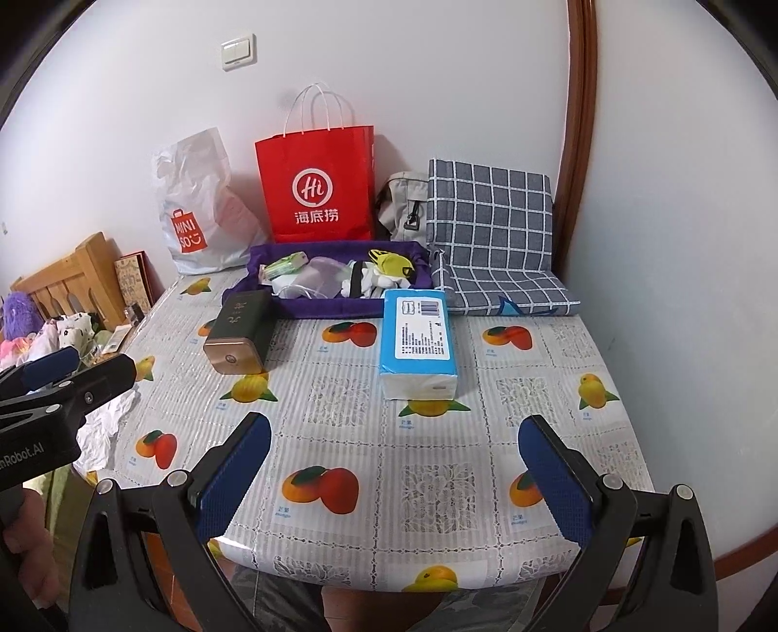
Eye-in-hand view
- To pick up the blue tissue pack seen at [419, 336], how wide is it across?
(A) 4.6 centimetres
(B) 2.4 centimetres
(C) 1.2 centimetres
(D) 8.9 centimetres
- D
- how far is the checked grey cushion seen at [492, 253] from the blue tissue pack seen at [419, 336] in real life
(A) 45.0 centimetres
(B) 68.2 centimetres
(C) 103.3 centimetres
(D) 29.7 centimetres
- D
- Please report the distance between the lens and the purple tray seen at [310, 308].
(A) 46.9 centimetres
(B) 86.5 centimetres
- A
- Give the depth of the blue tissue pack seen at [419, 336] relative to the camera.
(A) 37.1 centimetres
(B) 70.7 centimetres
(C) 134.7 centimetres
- A
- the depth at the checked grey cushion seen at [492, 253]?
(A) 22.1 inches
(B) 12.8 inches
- A
